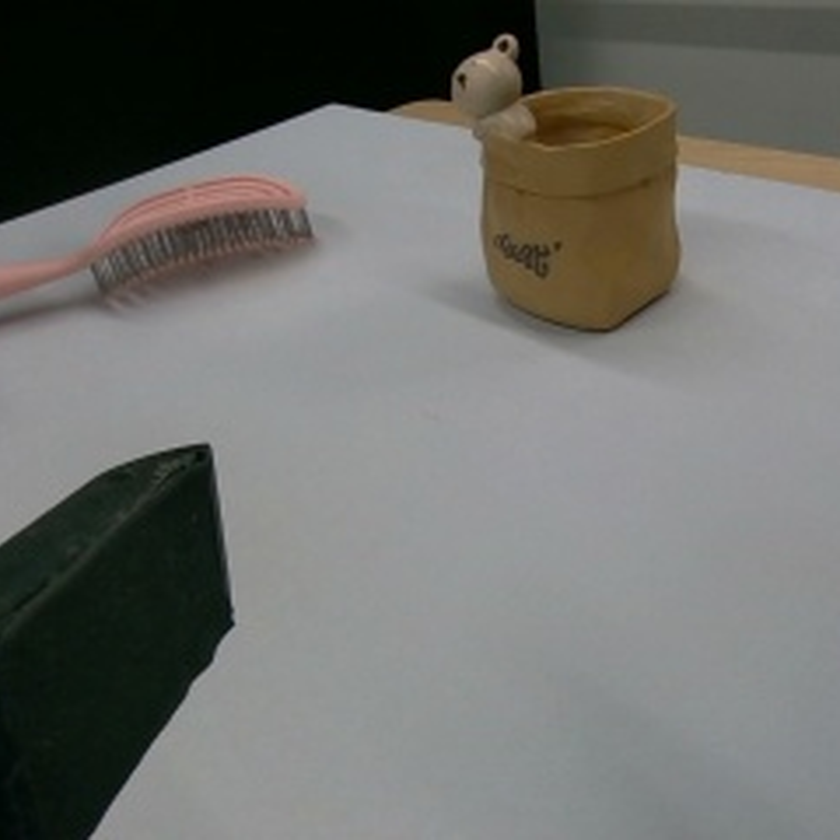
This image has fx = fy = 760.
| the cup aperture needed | 77 millimeters. |
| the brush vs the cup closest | The cup. |
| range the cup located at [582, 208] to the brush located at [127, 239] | 260 millimeters. |
